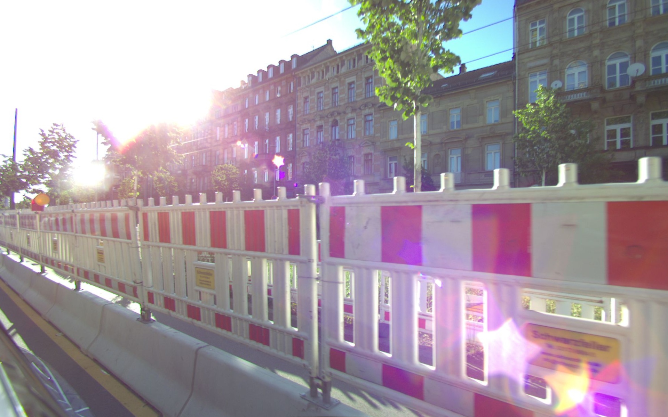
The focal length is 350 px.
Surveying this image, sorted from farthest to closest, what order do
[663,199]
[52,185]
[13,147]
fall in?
1. [663,199]
2. [13,147]
3. [52,185]

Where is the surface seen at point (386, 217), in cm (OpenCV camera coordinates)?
(552, 91, 3340)

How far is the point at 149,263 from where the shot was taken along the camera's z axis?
8284 millimetres

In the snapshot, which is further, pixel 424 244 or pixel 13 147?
pixel 13 147

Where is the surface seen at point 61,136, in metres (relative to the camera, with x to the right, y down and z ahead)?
(-13.66, -3.54, 17.74)

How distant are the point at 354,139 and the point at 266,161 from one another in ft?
44.5

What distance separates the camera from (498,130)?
88.3 ft

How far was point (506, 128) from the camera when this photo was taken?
2655 cm

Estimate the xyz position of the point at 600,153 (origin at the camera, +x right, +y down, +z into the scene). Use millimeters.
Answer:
(14283, -2751, 18250)

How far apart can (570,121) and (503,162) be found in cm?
1553

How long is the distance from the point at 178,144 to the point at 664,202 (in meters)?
40.5

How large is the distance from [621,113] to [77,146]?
3236 cm

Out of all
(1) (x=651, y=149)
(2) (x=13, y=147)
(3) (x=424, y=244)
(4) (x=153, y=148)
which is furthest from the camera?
(2) (x=13, y=147)

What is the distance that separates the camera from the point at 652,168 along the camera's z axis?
827 inches

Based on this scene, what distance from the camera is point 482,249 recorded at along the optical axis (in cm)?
1228

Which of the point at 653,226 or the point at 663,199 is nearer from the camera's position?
the point at 653,226

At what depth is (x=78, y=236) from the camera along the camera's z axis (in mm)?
4394

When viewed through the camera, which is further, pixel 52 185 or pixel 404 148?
pixel 404 148

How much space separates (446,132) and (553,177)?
1059 centimetres

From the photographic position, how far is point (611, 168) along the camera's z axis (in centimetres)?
2223

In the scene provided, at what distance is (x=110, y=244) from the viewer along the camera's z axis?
33.6 ft

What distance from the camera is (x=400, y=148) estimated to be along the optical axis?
32427 mm

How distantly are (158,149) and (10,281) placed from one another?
526 cm
